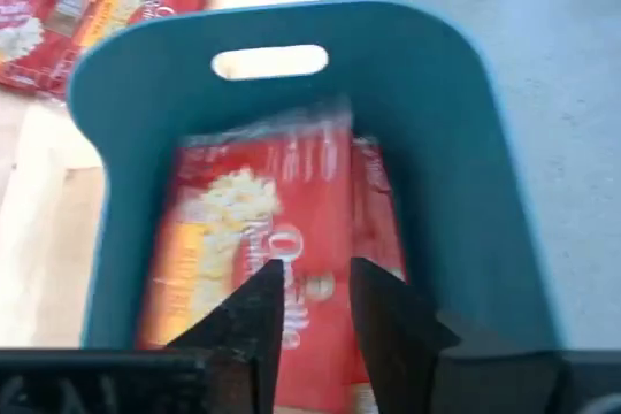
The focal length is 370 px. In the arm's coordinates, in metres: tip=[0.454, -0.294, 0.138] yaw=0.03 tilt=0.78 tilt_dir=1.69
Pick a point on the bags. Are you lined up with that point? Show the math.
Bags: at (13, 33)
Going straight down, the gripper lands at: (314, 307)
Error right in the picture ~ -0.260 m
Error up in the picture ~ 0.248 m
Picture right, in the arm's axes = (cos(yaw), sin(yaw)) = (cos(0.03), sin(0.03)) = (1.000, 0.030)
Picture up, in the arm's axes = (-sin(yaw), cos(yaw)) = (-0.030, 1.000)
Move = error right * picture right + error up * picture up = -0.260 * (1.000, 0.030) + 0.248 * (-0.030, 1.000) = (-0.267, 0.240) m
Goal = tip + move = (0.454, -0.294) + (-0.267, 0.240) = (0.187, -0.054) m
Length of the move = sqrt((-0.267)**2 + 0.240**2) = 0.359 m
Lined up (within 0.02 m)? 0.359 >= 0.02, so no
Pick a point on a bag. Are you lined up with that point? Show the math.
Bag: at (253, 219)
Going straight down, the gripper lands at: (314, 307)
Error right in the picture ~ -0.030 m
Error up in the picture ~ 0.045 m
Picture right, in the arm's axes = (cos(yaw), sin(yaw)) = (cos(0.03), sin(0.03)) = (1.000, 0.030)
Picture up, in the arm's axes = (-sin(yaw), cos(yaw)) = (-0.030, 1.000)
Move = error right * picture right + error up * picture up = -0.030 * (1.000, 0.030) + 0.045 * (-0.030, 1.000) = (-0.031, 0.044) m
Goal = tip + move = (0.454, -0.294) + (-0.031, 0.044) = (0.423, -0.250) m
Length of the move = sqrt((-0.031)**2 + 0.044**2) = 0.054 m
Lined up (within 0.02 m)? 0.054 >= 0.02, so no
